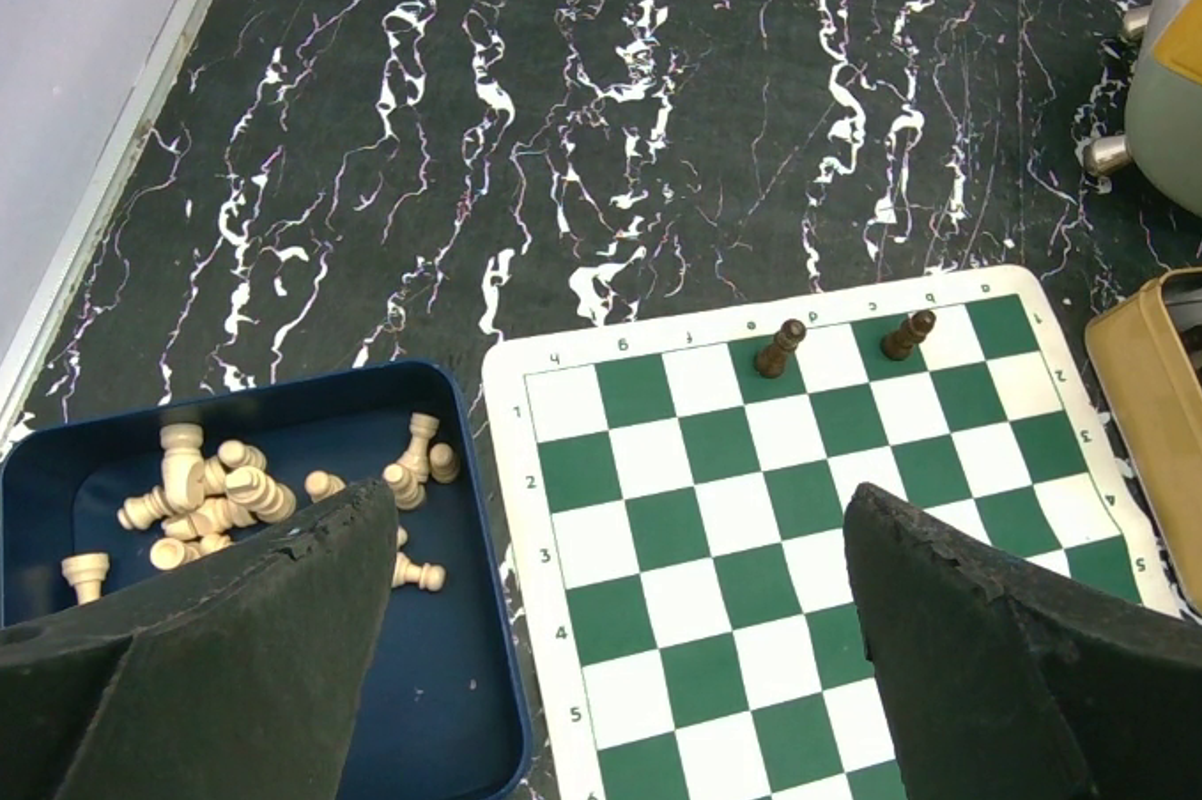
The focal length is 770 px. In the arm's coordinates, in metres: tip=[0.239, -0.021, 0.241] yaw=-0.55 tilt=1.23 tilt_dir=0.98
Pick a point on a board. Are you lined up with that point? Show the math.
Board: at (684, 466)
Spot straight below the gripper: (560, 607)
Gap right in the image ≈ 0.061 m
Gap up in the image ≈ 0.071 m
Image right, in the arm's axes = (cos(yaw), sin(yaw)) = (cos(-0.55), sin(-0.55)) = (0.853, -0.523)
Image up, in the arm's axes = (-sin(yaw), cos(yaw)) = (0.523, 0.853)
Move = gap right × image right + gap up × image up = 0.061 × (0.853, -0.523) + 0.071 × (0.523, 0.853) = (0.089, 0.029) m
Target = tip + move = (0.239, -0.021) + (0.089, 0.029) = (0.328, 0.008) m
Distance to move = √(0.089² + 0.029²) = 0.094 m
Lined up (within 0.02 m)? 0.094 ≥ 0.02, so no
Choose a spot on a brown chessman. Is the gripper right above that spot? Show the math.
Brown chessman: at (896, 346)
Spot straight below the gripper: (560, 607)
Gap right in the image ≈ 0.177 m
Gap up in the image ≈ 0.140 m
Image right, in the arm's axes = (cos(yaw), sin(yaw)) = (cos(-0.55), sin(-0.55)) = (0.853, -0.523)
Image up, in the arm's axes = (-sin(yaw), cos(yaw)) = (0.523, 0.853)
Move = gap right × image right + gap up × image up = 0.177 × (0.853, -0.523) + 0.140 × (0.523, 0.853) = (0.224, 0.027) m
Target = tip + move = (0.239, -0.021) + (0.224, 0.027) = (0.463, 0.006) m
Distance to move = √(0.224² + 0.027²) = 0.226 m
Lined up (within 0.02 m)? 0.226 ≥ 0.02, so no
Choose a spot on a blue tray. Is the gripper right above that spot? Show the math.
Blue tray: at (438, 758)
Spot straight below the gripper: (560, 607)
Gap right in the image ≈ -0.051 m
Gap up in the image ≈ -0.065 m
Image right, in the arm's axes = (cos(yaw), sin(yaw)) = (cos(-0.55), sin(-0.55)) = (0.853, -0.523)
Image up, in the arm's axes = (-sin(yaw), cos(yaw)) = (0.523, 0.853)
Move = gap right × image right + gap up × image up = -0.051 × (0.853, -0.523) + (-0.065) × (0.523, 0.853) = (-0.077, -0.029) m
Target = tip + move = (0.239, -0.021) + (-0.077, -0.029) = (0.162, -0.050) m
Distance to move = √((-0.077)² + (-0.029)²) = 0.082 m
Lined up (within 0.02 m)? 0.082 ≥ 0.02, so no
